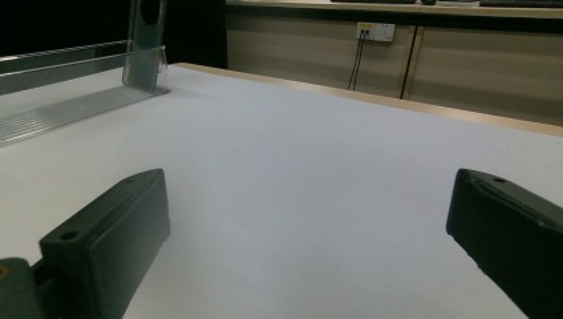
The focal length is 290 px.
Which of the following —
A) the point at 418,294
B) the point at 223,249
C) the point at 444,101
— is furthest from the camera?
the point at 444,101

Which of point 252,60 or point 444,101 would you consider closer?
point 444,101

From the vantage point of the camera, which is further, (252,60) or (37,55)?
(252,60)

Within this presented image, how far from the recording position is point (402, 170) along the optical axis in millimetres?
278

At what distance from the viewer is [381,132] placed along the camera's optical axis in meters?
0.35

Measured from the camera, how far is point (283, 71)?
1692 mm

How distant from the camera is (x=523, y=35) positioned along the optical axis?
1.16m

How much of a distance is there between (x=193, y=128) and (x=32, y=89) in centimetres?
18.1

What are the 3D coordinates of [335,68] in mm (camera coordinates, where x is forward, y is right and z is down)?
(1546, 290, -486)

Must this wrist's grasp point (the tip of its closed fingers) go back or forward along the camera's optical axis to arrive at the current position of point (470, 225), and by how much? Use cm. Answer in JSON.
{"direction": "back", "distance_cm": 2.9}

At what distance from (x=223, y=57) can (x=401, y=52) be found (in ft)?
2.97

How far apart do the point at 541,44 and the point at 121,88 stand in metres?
1.50

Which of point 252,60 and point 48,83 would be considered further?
point 252,60

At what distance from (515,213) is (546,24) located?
115.7 cm

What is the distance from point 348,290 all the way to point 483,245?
10.7cm

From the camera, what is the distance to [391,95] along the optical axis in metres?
1.48

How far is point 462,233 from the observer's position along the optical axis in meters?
0.09

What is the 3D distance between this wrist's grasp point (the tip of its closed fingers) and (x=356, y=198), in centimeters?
14.3

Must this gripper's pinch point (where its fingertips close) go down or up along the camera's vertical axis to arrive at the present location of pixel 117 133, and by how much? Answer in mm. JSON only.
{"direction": "up", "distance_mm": 38}

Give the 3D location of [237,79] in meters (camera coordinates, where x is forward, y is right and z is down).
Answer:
(0.552, -0.084, -0.153)

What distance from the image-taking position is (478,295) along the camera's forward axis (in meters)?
0.17

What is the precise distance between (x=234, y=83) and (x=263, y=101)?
0.12 meters

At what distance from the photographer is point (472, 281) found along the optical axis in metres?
0.17

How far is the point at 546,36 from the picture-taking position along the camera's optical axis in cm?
112.8

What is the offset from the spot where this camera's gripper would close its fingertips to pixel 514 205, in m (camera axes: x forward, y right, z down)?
(-0.044, 0.047, 0.005)

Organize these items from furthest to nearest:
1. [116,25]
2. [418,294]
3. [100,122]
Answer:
[116,25] → [100,122] → [418,294]

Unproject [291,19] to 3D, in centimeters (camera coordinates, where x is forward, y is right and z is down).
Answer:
(153.6, 5.5, -74.7)
